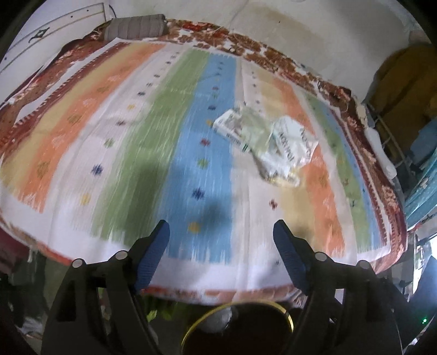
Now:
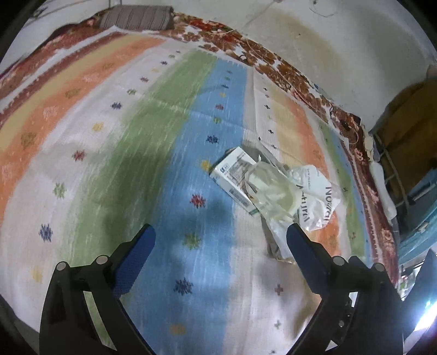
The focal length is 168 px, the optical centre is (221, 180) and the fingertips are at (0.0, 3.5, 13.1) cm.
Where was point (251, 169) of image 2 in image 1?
[240, 119]
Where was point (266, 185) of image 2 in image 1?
[251, 127]
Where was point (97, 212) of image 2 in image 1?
[138, 151]
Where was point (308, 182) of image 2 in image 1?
[286, 127]
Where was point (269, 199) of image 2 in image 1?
[252, 134]
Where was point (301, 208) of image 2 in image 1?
[285, 149]
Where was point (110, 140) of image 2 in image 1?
[142, 113]
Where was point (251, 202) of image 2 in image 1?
[242, 140]
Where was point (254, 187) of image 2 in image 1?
[242, 130]
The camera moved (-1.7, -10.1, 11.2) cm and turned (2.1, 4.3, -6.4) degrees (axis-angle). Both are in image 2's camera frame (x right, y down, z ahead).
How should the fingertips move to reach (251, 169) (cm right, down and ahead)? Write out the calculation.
In image 1: (240, 119)
Lens distortion: too large to triangulate
Depth by eye ≈ 24.4 cm
Right of the camera = (x - centre x) · depth / focal length = (251 - 221) · 24.4 / 168 = 4.4 cm
Down from the camera = (y - centre y) · depth / focal length = (169 - 180) · 24.4 / 168 = -1.6 cm
From the fingertips = (right, down, depth) - fingertips = (4.4, -1.6, 24.4) - (0.0, 3.5, 13.1) = (4.4, -5.1, 11.3) cm
Is that point where the fingertips would close? no
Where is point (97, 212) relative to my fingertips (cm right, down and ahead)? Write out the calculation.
In image 1: (138, 151)
Lens distortion: too large to triangulate
Depth by eye ≈ 15.9 cm
Right of the camera ≈ -14.9 cm
Down from the camera ≈ 3.8 cm
From the fingertips = (right, down, depth) - fingertips = (-14.9, 3.8, 15.9) - (0.0, 3.5, 13.1) = (-14.9, 0.3, 2.8) cm
Is that point where the fingertips would close? no
